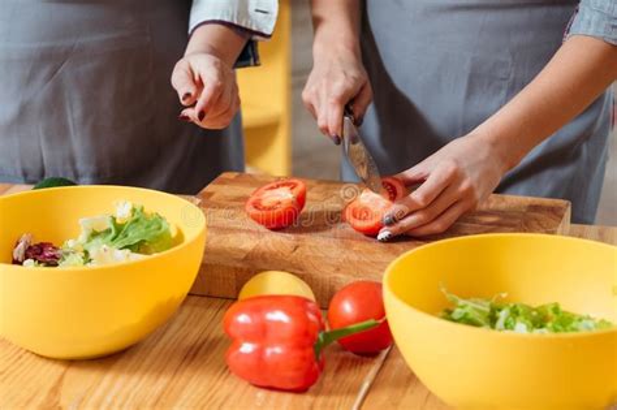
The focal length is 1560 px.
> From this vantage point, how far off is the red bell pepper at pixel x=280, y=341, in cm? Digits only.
136.0
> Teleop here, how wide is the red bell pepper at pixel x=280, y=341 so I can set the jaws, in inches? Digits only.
3.2
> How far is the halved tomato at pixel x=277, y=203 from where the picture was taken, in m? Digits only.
1.712
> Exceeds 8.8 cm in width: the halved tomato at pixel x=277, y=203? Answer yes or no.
no
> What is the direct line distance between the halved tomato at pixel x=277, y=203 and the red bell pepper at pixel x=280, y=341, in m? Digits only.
0.373
